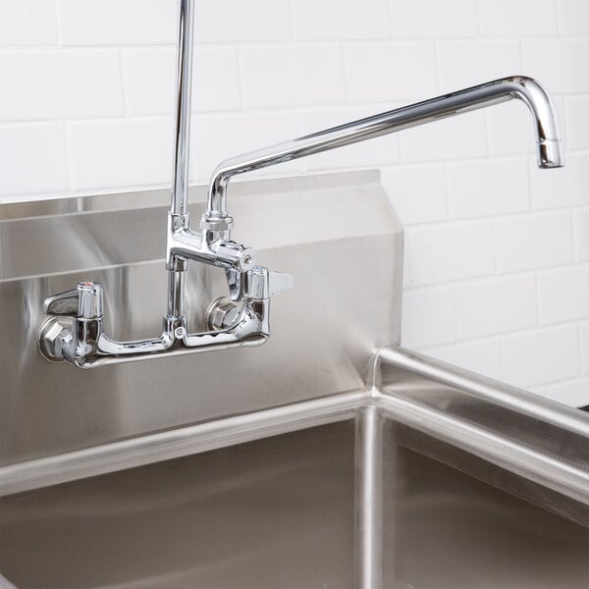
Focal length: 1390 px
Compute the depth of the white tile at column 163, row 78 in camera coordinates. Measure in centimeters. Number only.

167.5

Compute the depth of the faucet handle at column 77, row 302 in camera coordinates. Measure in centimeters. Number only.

144.7

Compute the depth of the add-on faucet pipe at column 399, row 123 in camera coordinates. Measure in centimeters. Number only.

133.4

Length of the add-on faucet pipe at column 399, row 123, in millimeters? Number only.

327

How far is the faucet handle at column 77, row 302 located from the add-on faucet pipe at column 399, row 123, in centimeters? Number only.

38.8

